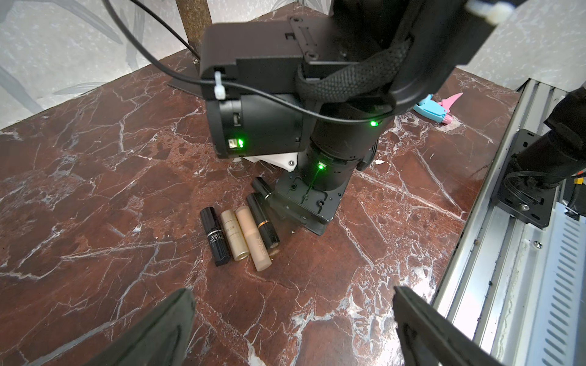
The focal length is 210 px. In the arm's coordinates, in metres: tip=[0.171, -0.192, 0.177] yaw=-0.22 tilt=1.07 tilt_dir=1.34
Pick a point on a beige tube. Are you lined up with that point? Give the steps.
Beige tube: pixel (259, 254)
Going straight down, the gripper lands at: (288, 317)
Gap right in the image: about -0.038 m
Gap up in the image: about 0.062 m
Image right, in the arm's axes = (cos(yaw), sin(yaw)) = (cos(-0.22), sin(-0.22)) = (0.976, -0.218)
Image up, in the arm's axes = (-sin(yaw), cos(yaw)) = (0.218, 0.976)
Move = gap right * image right + gap up * image up = -0.038 * (0.976, -0.218) + 0.062 * (0.218, 0.976) = (-0.024, 0.069) m
Target = tip + move = (0.171, -0.192) + (-0.024, 0.069) = (0.147, -0.123) m
Length of the move = sqrt((-0.024)^2 + 0.069^2) = 0.073 m
Lined up (within 0.02 m)? 0.073 >= 0.02, so no
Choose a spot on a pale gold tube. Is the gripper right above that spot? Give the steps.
Pale gold tube: pixel (235, 237)
Going straight down, the gripper lands at: (288, 317)
Gap right in the image: about -0.071 m
Gap up in the image: about 0.083 m
Image right, in the arm's axes = (cos(yaw), sin(yaw)) = (cos(-0.22), sin(-0.22)) = (0.976, -0.218)
Image up, in the arm's axes = (-sin(yaw), cos(yaw)) = (0.218, 0.976)
Move = gap right * image right + gap up * image up = -0.071 * (0.976, -0.218) + 0.083 * (0.218, 0.976) = (-0.051, 0.096) m
Target = tip + move = (0.171, -0.192) + (-0.051, 0.096) = (0.120, -0.096) m
Length of the move = sqrt((-0.051)^2 + 0.096^2) = 0.109 m
Lined up (within 0.02 m)? 0.109 >= 0.02, so no
